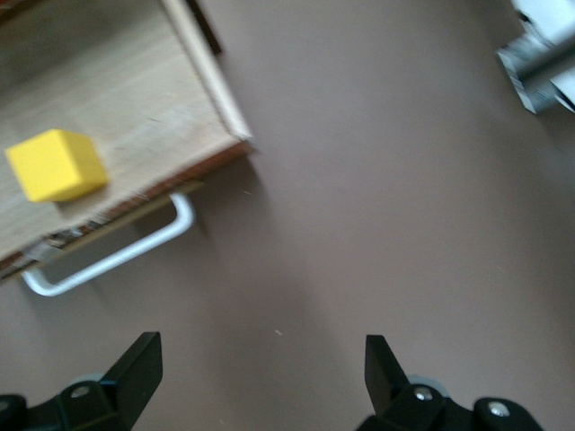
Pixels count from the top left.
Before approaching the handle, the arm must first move 3.5 in to the left and 1.5 in up.
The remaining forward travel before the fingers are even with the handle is 6.9 in.
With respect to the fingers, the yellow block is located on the left.
